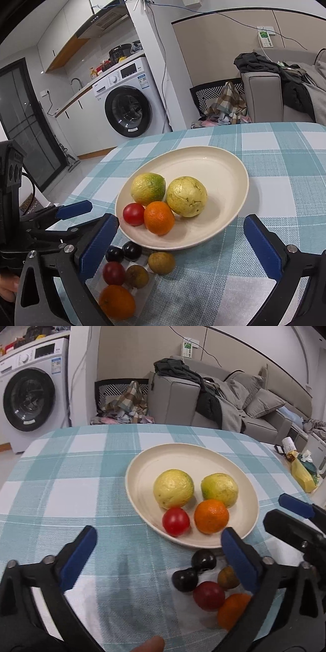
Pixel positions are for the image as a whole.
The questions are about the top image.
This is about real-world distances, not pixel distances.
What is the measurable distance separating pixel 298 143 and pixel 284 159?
7.4cm

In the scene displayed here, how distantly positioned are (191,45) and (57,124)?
7.008 ft

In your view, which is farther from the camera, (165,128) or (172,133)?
(165,128)

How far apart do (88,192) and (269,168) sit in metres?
0.39

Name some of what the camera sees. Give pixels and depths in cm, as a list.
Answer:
- plate (158,217): 15.9 cm
- worktop (311,190): 13.0 cm

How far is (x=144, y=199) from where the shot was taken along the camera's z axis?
0.666 ft

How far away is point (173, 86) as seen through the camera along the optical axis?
1.06m

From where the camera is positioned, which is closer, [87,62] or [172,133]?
[172,133]

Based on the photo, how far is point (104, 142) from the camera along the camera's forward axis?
5.844 ft

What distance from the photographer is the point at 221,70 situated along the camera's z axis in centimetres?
123.5

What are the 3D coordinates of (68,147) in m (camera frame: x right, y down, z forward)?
(-1.544, -0.275, 2.146)

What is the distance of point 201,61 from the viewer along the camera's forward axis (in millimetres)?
1255

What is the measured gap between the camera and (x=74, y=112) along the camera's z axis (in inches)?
66.32

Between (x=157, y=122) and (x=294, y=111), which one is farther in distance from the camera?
(x=157, y=122)

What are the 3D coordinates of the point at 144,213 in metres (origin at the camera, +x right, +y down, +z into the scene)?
(-0.022, 0.058, 0.171)

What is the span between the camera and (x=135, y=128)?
129.9cm

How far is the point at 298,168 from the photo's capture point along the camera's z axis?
0.17 m

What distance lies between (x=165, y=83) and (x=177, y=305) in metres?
1.20
